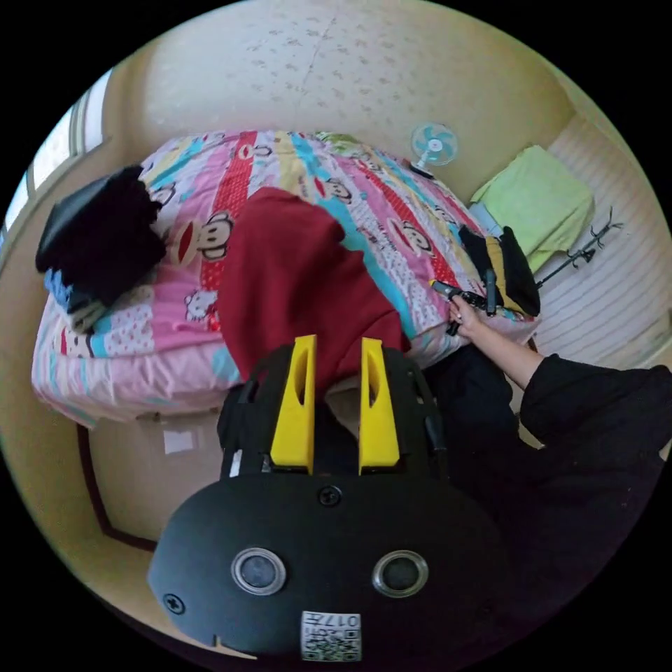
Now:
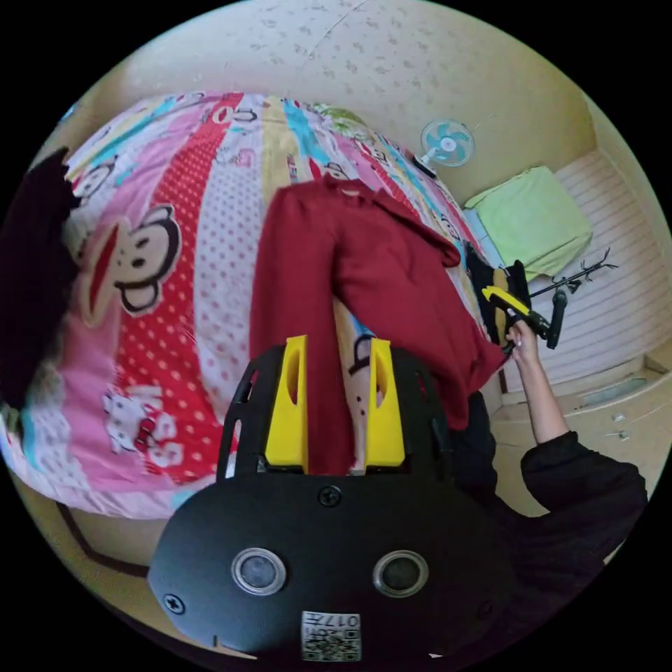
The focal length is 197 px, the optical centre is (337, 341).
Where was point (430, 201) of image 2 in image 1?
[424, 196]
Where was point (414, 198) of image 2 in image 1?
[405, 195]
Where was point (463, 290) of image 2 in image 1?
[456, 259]
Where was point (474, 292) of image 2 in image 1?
[471, 262]
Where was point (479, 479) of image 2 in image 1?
[492, 417]
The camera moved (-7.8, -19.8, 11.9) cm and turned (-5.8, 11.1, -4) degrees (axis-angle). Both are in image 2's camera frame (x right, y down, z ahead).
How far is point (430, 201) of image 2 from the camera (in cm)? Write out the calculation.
In image 1: (424, 196)
Lens distortion: too large to triangulate
Depth by eye ≈ 78.5 cm
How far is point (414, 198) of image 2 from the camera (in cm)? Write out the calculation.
In image 1: (405, 195)
Lens distortion: too large to triangulate
Depth by eye ≈ 66.7 cm
